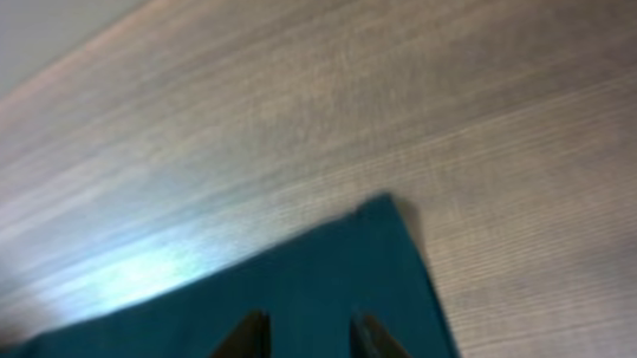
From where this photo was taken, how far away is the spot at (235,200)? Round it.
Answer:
27 centimeters.
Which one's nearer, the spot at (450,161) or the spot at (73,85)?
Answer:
The spot at (450,161).
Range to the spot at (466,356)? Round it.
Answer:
20 centimeters.
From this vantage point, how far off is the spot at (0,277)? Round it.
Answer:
35 centimeters.
